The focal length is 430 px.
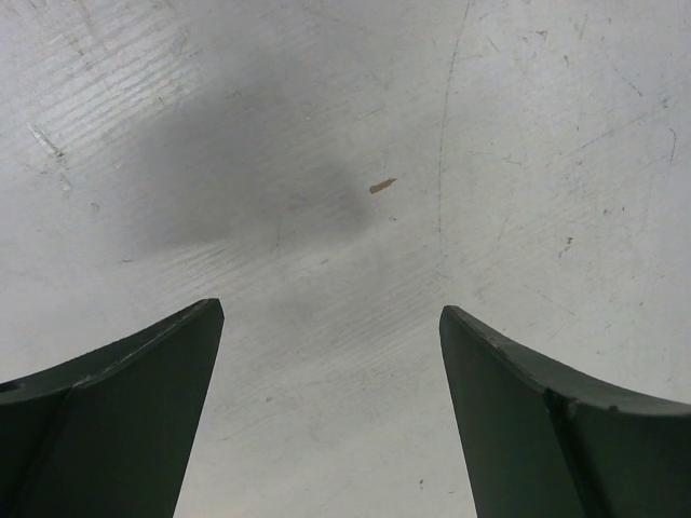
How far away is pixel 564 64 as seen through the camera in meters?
0.18

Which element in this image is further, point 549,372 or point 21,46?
point 21,46

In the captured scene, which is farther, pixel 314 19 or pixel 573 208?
pixel 573 208

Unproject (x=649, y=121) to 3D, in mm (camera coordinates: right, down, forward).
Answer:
(150, -70, 205)

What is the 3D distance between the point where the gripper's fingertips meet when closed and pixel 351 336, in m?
0.07

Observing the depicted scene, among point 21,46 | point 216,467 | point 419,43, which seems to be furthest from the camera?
point 216,467

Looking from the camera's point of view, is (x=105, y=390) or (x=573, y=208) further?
(x=573, y=208)

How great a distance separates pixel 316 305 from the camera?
0.669 ft

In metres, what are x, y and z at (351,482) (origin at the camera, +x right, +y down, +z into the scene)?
(0.005, 0.138, 0.266)

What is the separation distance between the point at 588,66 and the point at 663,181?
85 millimetres

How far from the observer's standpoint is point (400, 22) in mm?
159

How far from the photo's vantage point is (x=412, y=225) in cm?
19.8

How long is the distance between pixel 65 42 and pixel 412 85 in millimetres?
123

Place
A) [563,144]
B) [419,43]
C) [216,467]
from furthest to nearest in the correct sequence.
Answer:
[216,467]
[563,144]
[419,43]

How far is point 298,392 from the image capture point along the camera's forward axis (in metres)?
0.22

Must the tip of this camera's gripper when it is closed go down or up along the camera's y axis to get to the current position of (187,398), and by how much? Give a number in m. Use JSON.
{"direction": "down", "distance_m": 0.021}

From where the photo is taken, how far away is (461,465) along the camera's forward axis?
11.28 inches

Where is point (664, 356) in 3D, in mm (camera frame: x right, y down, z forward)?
(223, 64, 292)

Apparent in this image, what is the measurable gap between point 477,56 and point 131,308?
0.18m

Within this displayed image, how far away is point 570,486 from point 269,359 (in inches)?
6.40

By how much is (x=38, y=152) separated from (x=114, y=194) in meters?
0.03

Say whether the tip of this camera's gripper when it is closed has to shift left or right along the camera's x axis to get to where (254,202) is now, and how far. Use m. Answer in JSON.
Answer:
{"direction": "left", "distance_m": 0.032}

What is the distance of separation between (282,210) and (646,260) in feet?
0.71

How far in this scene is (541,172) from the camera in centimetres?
20.2

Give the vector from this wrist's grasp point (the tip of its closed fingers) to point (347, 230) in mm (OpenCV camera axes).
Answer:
(7, -32, 41)

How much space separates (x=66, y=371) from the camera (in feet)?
0.28

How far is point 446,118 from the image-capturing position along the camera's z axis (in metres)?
0.18
